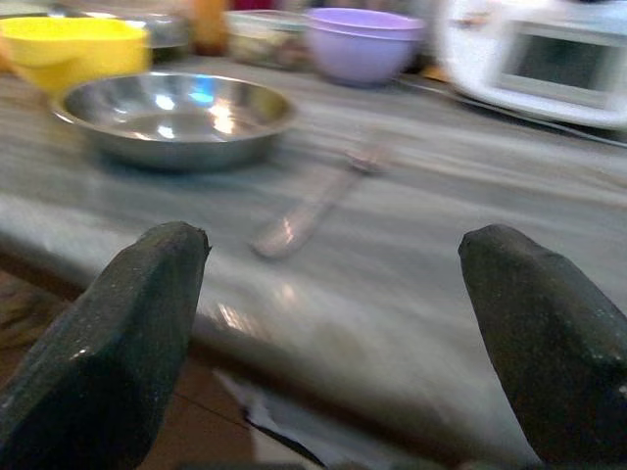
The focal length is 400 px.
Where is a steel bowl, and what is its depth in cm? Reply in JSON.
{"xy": [155, 119], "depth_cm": 29.0}
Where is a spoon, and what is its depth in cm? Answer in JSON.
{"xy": [286, 234], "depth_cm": 19.4}
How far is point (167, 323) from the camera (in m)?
0.072
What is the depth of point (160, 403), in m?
0.069
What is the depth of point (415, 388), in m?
0.128
